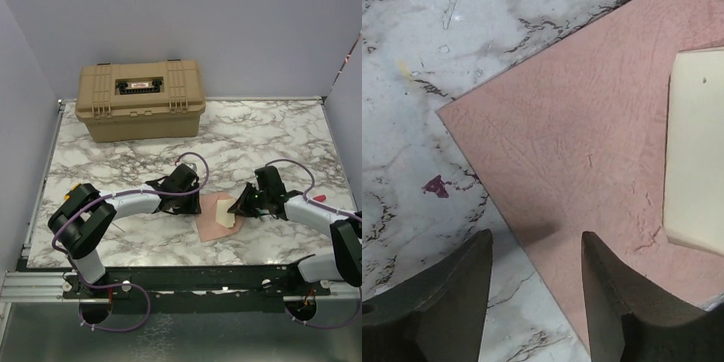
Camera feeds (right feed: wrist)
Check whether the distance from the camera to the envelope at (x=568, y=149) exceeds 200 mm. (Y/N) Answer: N.
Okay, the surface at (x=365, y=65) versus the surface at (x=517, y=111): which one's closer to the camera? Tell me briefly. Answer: Going with the surface at (x=365, y=65).
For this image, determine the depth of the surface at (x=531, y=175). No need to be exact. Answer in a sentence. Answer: The camera is 149 mm from the surface at (x=531, y=175).
